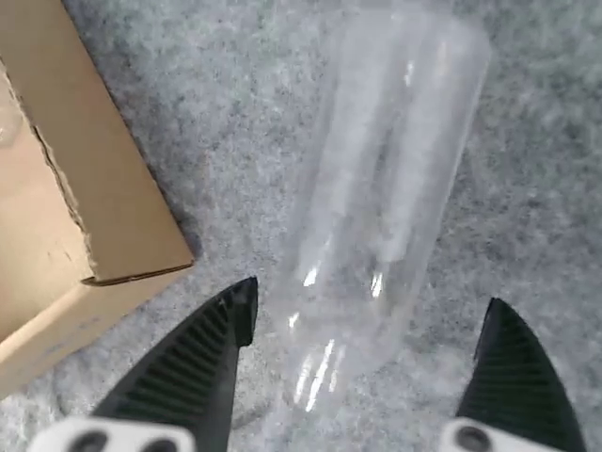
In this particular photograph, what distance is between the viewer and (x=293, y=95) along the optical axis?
15.8 centimetres

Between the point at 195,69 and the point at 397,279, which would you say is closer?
the point at 397,279

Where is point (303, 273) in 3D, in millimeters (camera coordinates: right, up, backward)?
(-3, -17, -158)

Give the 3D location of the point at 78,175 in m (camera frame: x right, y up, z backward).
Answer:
(-0.081, 0.018, -0.149)

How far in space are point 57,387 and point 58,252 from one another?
0.223 ft

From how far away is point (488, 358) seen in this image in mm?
97

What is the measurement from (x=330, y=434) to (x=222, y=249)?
0.265 feet

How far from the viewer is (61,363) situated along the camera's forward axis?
21.1cm

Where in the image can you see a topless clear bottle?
[395,160]

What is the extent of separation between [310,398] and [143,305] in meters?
0.086

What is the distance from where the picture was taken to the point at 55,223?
0.683ft

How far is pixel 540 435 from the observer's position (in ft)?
0.246

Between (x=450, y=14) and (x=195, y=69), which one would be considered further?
(x=195, y=69)

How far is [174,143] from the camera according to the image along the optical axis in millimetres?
182

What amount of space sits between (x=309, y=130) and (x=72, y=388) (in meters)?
0.171

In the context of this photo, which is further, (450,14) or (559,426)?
(450,14)

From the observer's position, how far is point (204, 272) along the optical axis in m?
0.176

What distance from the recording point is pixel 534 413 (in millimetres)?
80
